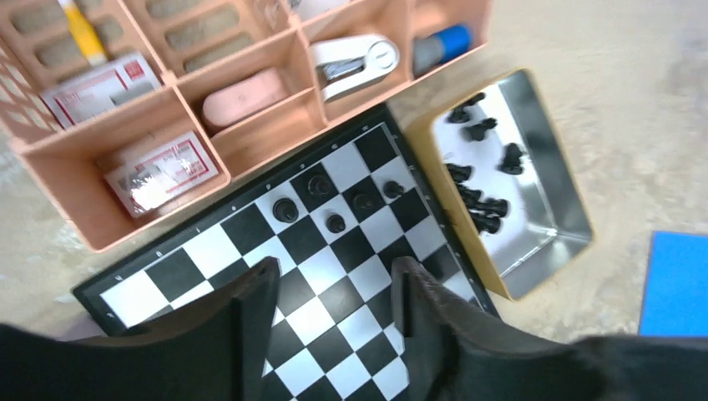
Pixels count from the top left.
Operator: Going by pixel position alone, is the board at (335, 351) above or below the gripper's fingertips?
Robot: Below.
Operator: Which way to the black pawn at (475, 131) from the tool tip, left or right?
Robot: Right.
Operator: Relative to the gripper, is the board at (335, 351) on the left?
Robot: Yes.
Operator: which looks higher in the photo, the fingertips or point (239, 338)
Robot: The fingertips.
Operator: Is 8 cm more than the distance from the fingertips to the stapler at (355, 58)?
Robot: No.
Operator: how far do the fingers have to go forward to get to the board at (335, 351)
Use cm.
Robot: Roughly 3.5 cm.
